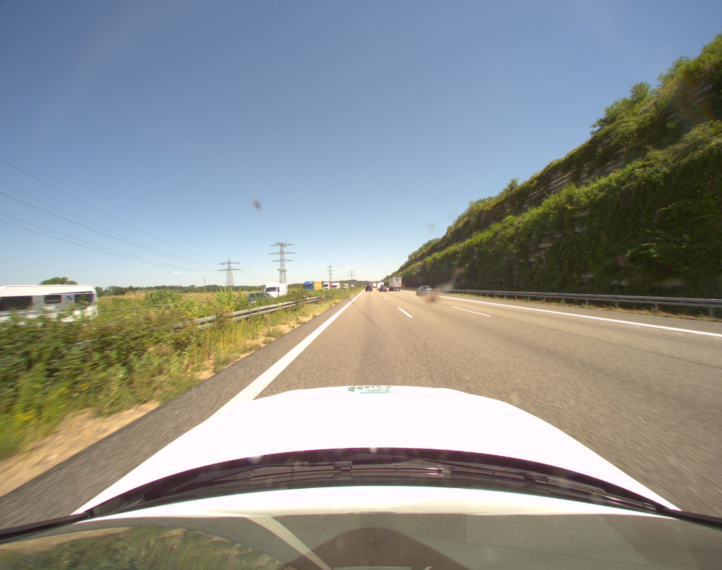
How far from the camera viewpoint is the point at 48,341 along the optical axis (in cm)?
367

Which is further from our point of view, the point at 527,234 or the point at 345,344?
the point at 527,234

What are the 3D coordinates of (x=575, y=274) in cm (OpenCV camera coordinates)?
(1662, -69, 2139)

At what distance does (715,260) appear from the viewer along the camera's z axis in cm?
1268

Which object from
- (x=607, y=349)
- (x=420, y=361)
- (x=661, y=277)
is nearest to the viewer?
(x=420, y=361)

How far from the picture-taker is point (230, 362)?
220 inches

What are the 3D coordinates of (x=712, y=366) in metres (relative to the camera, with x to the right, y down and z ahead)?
(6.06, 1.43, 4.73)

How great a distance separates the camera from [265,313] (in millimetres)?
11526

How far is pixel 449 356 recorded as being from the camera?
5.82 metres

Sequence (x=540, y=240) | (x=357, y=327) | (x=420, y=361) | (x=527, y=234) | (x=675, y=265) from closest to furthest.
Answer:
(x=420, y=361) → (x=357, y=327) → (x=675, y=265) → (x=540, y=240) → (x=527, y=234)

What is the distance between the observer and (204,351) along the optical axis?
579cm

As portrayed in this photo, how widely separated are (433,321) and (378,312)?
16.4 feet

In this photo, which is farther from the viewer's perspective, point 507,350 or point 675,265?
point 675,265

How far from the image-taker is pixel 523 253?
1113 inches

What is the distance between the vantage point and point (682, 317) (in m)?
11.1

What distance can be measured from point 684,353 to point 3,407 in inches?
419

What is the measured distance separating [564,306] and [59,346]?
21355mm

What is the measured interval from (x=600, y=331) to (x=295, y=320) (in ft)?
36.5

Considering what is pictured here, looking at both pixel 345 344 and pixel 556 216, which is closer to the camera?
pixel 345 344

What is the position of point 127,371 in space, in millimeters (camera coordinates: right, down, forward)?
(-3704, 1351, 4202)

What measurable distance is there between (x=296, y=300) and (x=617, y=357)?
14.1 metres

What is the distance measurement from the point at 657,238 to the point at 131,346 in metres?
22.8

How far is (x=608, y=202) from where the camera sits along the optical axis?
63.5 ft
